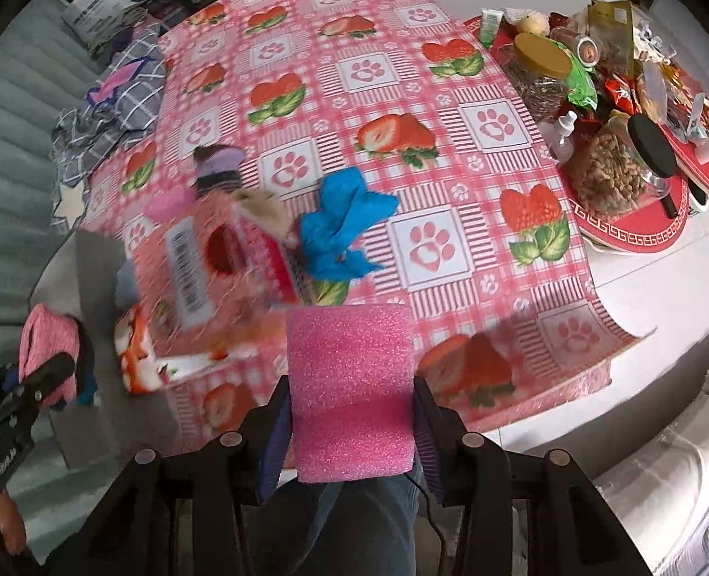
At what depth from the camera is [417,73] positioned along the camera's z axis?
0.999 feet

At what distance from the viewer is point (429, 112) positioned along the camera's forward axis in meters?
0.296

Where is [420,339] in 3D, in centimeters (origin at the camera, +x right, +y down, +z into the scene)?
(6.1, 4.7, 26.9)

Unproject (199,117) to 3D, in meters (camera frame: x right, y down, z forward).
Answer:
(-0.227, -0.256, 0.345)

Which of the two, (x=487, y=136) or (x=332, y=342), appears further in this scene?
(x=487, y=136)

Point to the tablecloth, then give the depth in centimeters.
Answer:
(374, 74), 31.2 centimeters

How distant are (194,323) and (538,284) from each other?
0.294 meters

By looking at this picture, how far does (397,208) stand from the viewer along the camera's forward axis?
0.287 m

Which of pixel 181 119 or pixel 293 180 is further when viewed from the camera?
pixel 181 119

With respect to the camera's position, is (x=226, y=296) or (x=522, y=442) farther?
(x=522, y=442)

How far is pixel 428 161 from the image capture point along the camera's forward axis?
0.288 meters

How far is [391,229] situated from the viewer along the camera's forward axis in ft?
0.939

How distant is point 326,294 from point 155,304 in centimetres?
16.7

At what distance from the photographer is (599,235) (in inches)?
16.77

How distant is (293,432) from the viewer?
0.100m

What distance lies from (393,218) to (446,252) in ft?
0.201

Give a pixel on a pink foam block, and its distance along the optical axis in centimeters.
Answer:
(352,392), 10.1 centimeters

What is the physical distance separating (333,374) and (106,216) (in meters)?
0.497

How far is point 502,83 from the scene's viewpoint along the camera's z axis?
27.7 cm
